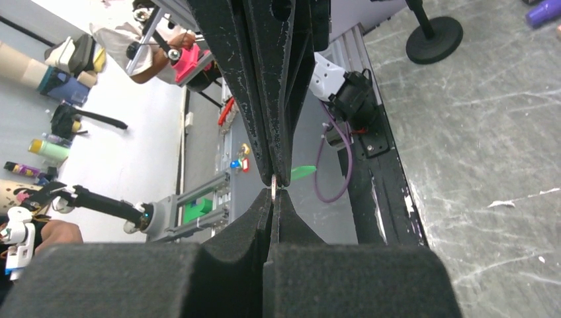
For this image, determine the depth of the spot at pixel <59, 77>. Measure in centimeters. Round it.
235 cm
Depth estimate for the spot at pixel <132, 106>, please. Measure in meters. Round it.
2.68 m
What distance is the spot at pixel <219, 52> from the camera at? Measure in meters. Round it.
0.12 m
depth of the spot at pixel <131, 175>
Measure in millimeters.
2407 mm
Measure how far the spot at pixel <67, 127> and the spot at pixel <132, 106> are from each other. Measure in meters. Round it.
0.60 m
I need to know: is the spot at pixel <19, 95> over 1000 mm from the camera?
yep
